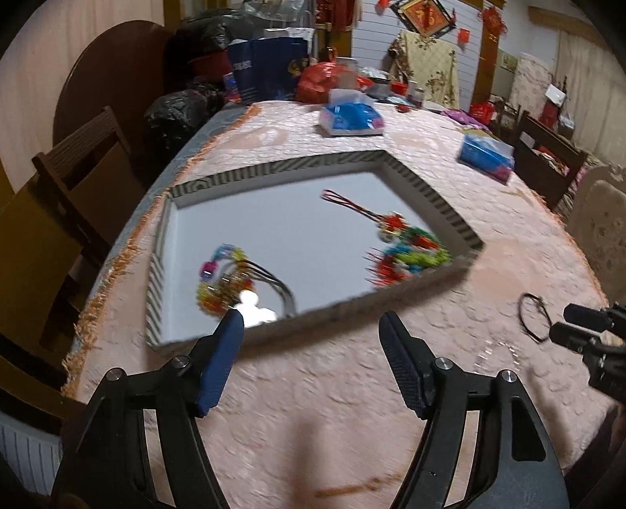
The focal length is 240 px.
Question: Tell me the distance between the camera and the shallow striped-rim box at (428,191). In centimetres, please.
Answer: 28.7

Question: Does pixel (283,279) or pixel (276,395) sit farther from the camera?
Answer: pixel (283,279)

Question: Quick sanity check: pixel (302,435) more than 20 cm out from the camera? (Y/N)
Answer: N

